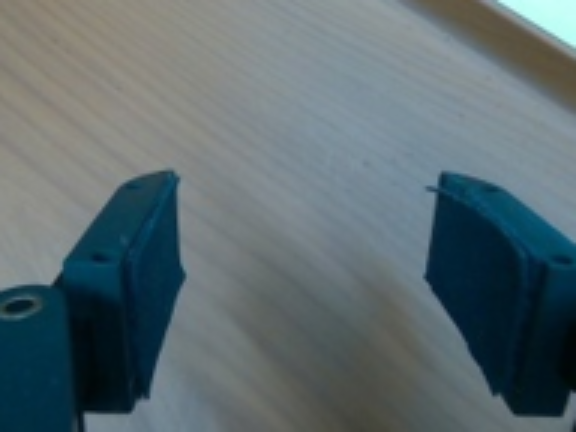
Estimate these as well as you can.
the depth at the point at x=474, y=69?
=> About 14.8 centimetres.
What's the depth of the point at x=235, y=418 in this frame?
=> About 12.5 centimetres.
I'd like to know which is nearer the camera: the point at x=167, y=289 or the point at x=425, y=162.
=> The point at x=167, y=289.
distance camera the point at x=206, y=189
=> About 14.0 centimetres.
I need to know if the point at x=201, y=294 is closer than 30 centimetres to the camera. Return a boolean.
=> True
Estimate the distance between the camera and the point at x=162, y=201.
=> About 8.9 centimetres.
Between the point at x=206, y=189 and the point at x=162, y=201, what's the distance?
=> About 5.1 centimetres.
